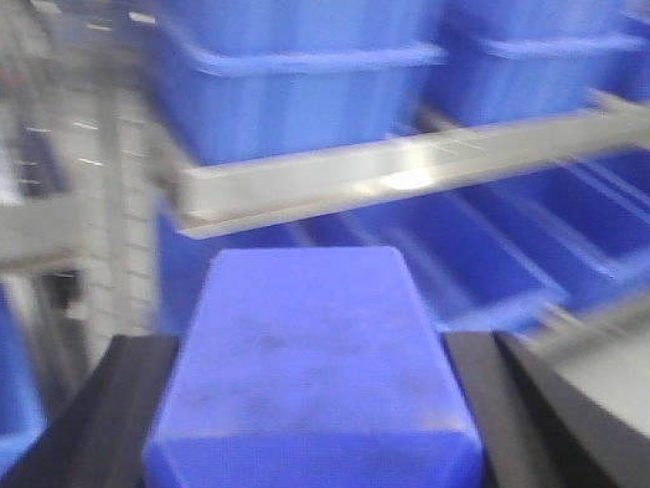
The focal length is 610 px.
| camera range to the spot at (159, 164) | 827 millimetres |
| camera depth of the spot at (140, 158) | 715 millimetres |
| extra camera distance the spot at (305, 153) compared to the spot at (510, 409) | 801 millimetres |
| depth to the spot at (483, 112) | 1060 millimetres |
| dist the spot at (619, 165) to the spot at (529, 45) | 954 millimetres |
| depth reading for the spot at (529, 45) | 1016 millimetres |
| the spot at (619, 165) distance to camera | 1811 millimetres |
